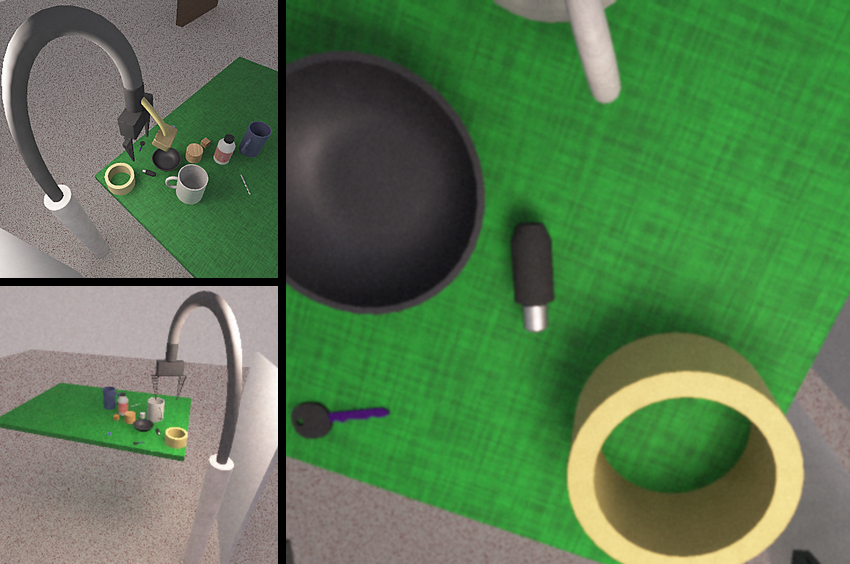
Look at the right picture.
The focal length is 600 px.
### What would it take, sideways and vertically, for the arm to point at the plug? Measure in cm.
1.9 left, then 1.4 up

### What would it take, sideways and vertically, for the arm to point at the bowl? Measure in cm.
9.7 left, then 5.1 up

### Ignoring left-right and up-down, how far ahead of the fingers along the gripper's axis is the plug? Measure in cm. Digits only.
16.0

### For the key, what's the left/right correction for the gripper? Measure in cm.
12.6 left

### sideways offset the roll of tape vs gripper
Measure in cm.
5.7 right

